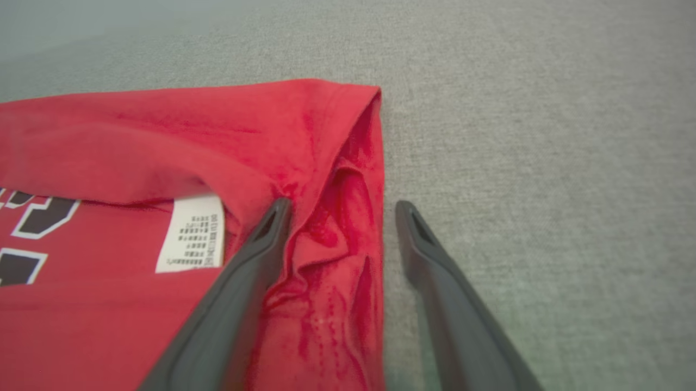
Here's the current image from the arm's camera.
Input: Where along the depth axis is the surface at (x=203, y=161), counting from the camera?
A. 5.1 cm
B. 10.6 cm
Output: B. 10.6 cm
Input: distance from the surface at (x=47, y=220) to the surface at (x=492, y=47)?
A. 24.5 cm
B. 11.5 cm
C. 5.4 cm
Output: A. 24.5 cm
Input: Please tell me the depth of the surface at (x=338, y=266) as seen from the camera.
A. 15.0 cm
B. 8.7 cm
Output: B. 8.7 cm
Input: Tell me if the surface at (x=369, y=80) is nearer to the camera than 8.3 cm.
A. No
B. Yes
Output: A. No
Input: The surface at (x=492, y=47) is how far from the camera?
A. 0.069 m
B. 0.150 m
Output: B. 0.150 m
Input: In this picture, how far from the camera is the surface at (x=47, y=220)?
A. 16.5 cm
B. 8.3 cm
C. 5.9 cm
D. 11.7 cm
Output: D. 11.7 cm
